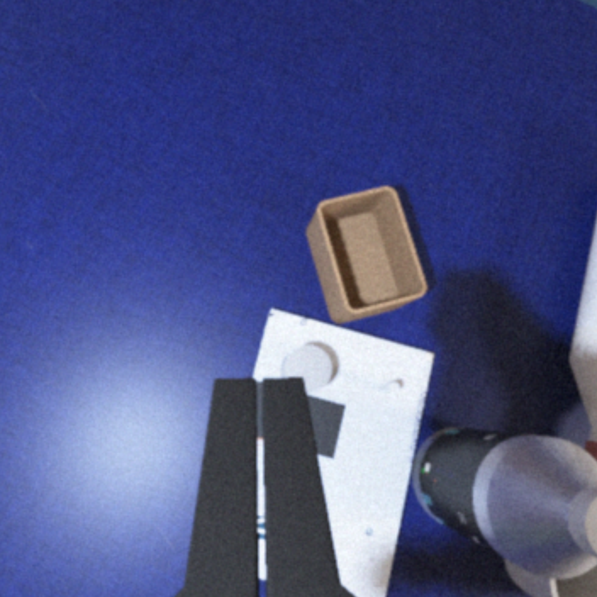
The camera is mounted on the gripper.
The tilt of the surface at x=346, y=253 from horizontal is 0 deg.
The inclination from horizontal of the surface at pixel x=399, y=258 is 90 deg.
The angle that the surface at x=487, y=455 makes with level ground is 90 deg.
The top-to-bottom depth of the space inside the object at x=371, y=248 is 2 inches.
